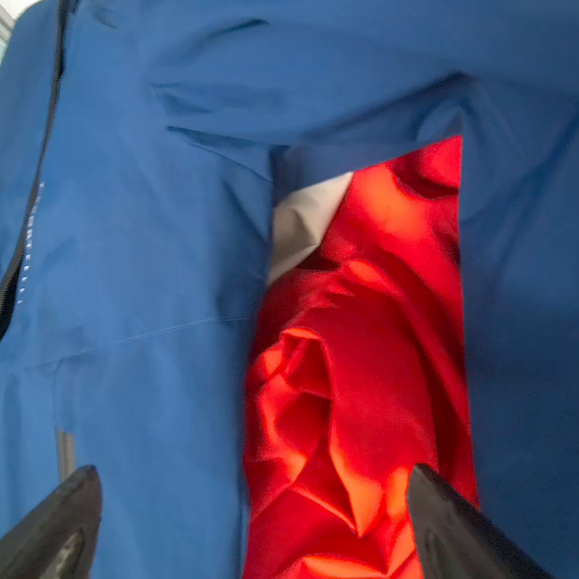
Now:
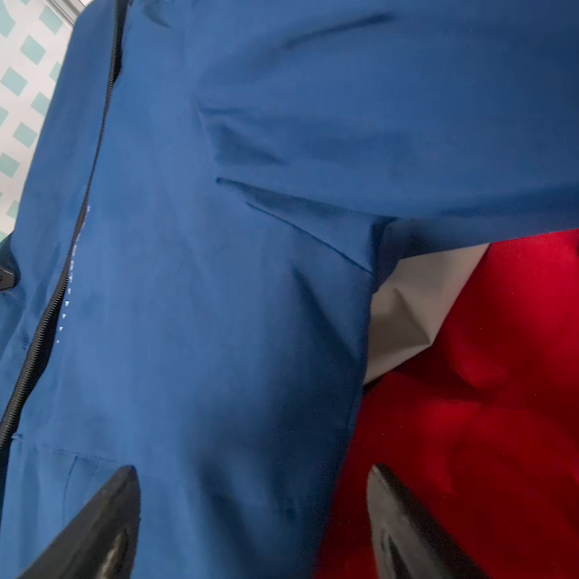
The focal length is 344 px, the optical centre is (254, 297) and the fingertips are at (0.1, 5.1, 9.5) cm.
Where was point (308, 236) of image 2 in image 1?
[231, 161]
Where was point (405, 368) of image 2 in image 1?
[302, 264]
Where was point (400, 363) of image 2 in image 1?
[299, 262]
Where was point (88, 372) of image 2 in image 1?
[59, 302]
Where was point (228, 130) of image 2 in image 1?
[172, 97]
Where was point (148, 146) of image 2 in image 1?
[105, 124]
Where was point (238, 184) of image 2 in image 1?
[182, 130]
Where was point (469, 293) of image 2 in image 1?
[338, 212]
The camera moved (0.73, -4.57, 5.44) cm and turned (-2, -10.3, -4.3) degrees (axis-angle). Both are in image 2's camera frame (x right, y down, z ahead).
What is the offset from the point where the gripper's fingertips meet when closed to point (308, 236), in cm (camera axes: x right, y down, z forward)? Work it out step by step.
In image 1: (231, 161)
Lens distortion: small, but non-square pixels can throw off triangulation
Estimated depth ≈ 11.2 cm
Right of the camera = (x − centre x) × depth ÷ focal length = (308 − 254) × 11.2 ÷ 344 = 1.8 cm
Down from the camera = (y − centre y) × depth ÷ focal length = (236 − 297) × 11.2 ÷ 344 = -2.0 cm
Offset = (right, down, depth) − fingertips = (1.8, -2.0, 11.2) − (0.1, 5.1, 9.5) = (1.7, -7.1, 1.7) cm
Between the fingers? no
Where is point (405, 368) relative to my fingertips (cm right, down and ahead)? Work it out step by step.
In image 1: (302, 264)
Lens distortion: small
With the camera's turn undone = (302, 264) rotated by (2, 10.3, 4.3) degrees = (371, 256)
Disparity in y = 256 − 368 = -112 px
Pixels from centre = 256 − 297 = -41 px
Depth = (focal length × move down − pixels from centre × move ahead) ÷ disparity = (344 × (-4.57) − (-41) × 5.44) ÷ (-112) = (-1572.08 − (-223.04)) ÷ (-112) = -1349.04 ÷ (-112) = 12.0 cm
Right of the camera ≈ 5.3 cm
Down from the camera ≈ 2.3 cm
Offset = (right, down, depth) − fingertips = (5.3, 2.3, 12.0) − (0.1, 5.1, 9.5) = (5.2, -2.8, 2.5) cm
Between the fingers? no
